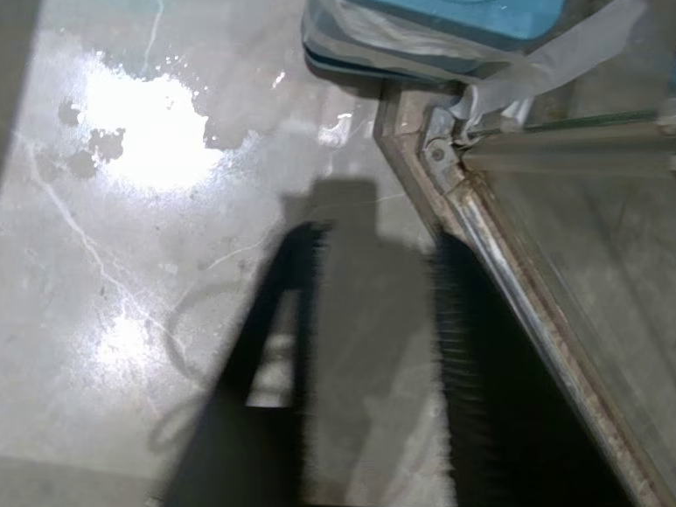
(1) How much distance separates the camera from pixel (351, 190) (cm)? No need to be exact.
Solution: about 41 centimetres
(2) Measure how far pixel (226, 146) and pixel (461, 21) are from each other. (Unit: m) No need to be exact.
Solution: about 0.20 metres
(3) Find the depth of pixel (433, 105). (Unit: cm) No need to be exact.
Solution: about 37 centimetres
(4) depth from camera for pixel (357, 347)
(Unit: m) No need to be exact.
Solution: about 0.43 metres
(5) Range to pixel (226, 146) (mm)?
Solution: about 387 millimetres
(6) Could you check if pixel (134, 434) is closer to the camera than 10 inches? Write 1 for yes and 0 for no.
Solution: 0
